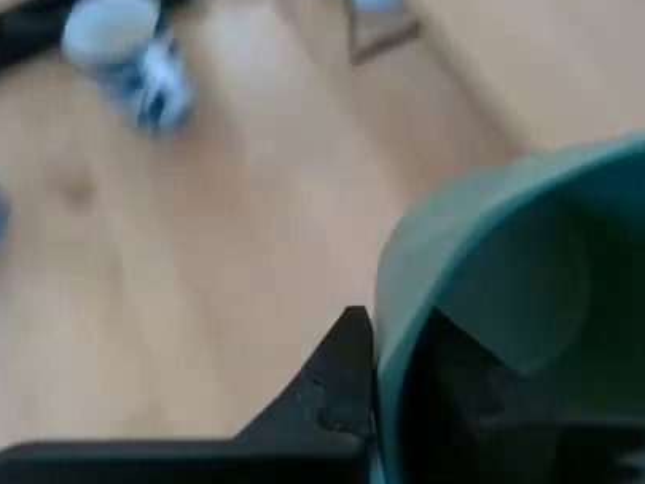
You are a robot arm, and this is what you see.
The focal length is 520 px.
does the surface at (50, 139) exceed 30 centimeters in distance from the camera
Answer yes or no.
yes

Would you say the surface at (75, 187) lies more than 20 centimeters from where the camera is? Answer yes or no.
yes

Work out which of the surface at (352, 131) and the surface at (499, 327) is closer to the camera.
surface at (499, 327)

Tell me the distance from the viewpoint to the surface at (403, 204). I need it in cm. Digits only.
42.9

